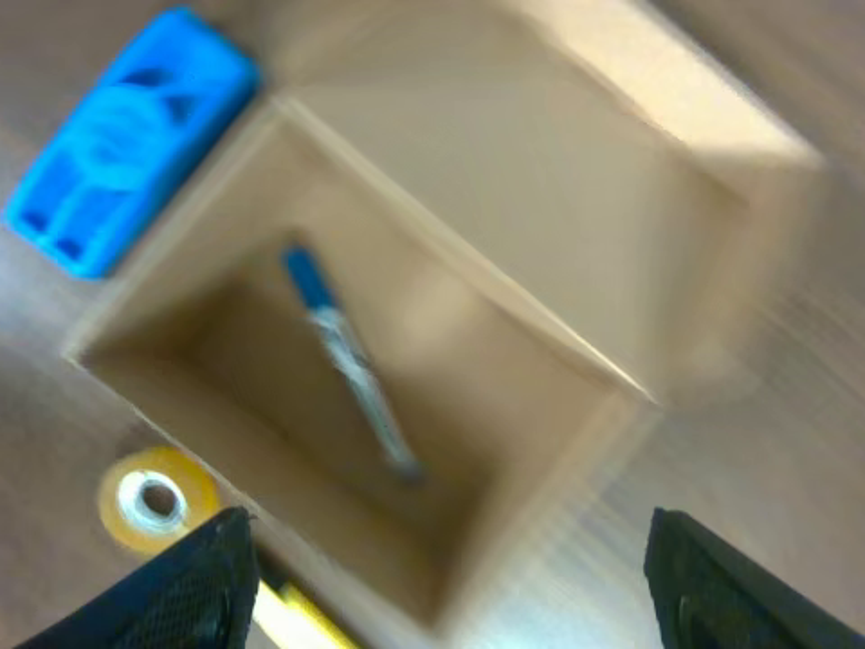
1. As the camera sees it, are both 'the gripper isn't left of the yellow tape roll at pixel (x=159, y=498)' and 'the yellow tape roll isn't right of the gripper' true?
yes
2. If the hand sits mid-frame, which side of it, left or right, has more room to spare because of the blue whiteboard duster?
right
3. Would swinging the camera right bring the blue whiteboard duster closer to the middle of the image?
no
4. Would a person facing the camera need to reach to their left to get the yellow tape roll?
no
